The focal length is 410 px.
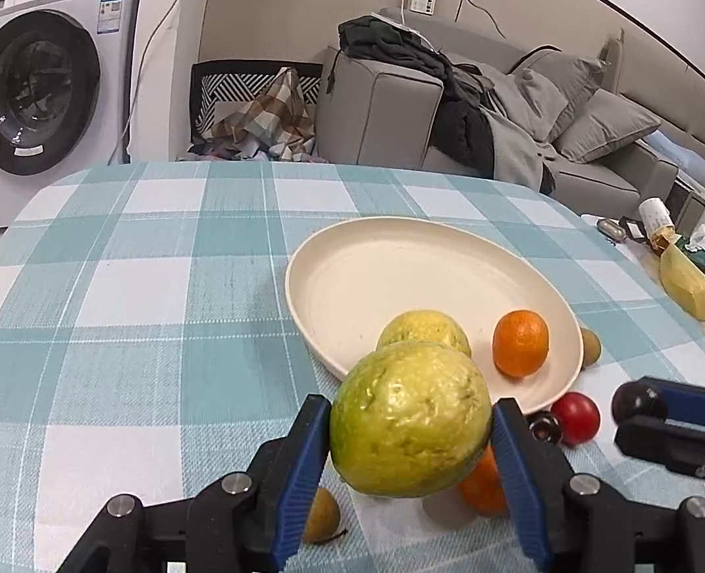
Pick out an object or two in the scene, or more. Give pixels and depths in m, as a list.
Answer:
- yellow-green guava (410,418): 0.099 m

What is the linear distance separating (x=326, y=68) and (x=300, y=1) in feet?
1.041

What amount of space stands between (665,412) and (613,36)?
2.293m

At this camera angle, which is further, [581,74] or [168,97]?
[581,74]

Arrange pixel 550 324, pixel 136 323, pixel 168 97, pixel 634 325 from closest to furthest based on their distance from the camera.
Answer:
pixel 136 323 → pixel 550 324 → pixel 634 325 → pixel 168 97

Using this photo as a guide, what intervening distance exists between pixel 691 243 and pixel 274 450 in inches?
33.92

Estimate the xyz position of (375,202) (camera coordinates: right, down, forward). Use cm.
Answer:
(2.3, -8.7, 41.3)

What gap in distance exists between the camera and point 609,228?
720 mm

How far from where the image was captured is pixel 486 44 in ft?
4.710

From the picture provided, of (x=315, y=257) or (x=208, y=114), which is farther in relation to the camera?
(x=208, y=114)

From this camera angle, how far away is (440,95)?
91.9 centimetres

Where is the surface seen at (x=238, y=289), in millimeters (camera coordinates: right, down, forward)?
(-77, 2, 265)

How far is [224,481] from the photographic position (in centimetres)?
8.0

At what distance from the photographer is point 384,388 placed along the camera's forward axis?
105 mm

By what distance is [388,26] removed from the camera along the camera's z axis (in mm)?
917

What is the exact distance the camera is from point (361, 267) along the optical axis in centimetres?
29.6

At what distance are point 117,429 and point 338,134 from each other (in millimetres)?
1145

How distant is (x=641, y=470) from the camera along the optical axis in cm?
18.0
